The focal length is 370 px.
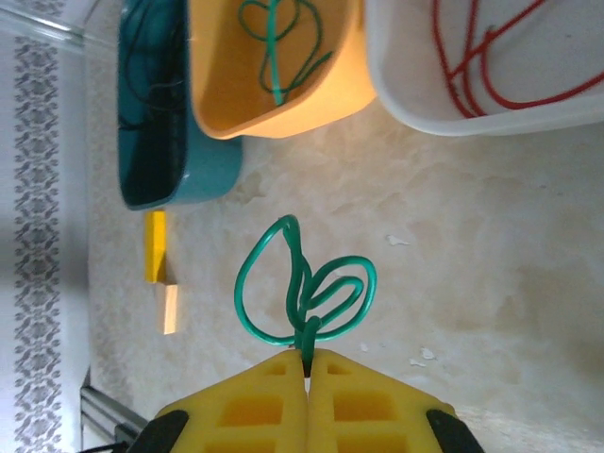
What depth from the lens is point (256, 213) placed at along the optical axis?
1.126ft

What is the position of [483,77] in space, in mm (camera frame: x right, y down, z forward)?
(96, -81, 195)

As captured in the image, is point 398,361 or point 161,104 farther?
point 161,104

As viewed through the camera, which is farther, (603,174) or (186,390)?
(186,390)

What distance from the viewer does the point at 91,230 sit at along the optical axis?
696 mm

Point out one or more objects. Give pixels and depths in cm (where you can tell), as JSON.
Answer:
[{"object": "orange tray", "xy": [330, 104], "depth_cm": 22.8}, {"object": "looped green cable", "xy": [305, 326]}, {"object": "counter", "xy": [491, 236], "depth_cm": 19.9}]

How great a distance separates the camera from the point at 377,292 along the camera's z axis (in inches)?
9.83

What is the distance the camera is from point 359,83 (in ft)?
0.719

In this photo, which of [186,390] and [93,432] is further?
[93,432]

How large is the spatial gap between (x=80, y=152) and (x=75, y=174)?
49 millimetres

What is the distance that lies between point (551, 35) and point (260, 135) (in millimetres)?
182

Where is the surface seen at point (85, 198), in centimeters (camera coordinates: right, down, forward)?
(-45.7, -6.7, 77.6)

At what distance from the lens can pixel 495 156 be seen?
0.198 meters

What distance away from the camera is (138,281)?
534mm

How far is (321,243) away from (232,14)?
214mm

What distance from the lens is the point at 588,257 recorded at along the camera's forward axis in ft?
0.556

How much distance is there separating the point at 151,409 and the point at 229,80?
0.436 m

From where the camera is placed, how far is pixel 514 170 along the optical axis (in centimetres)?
19.2
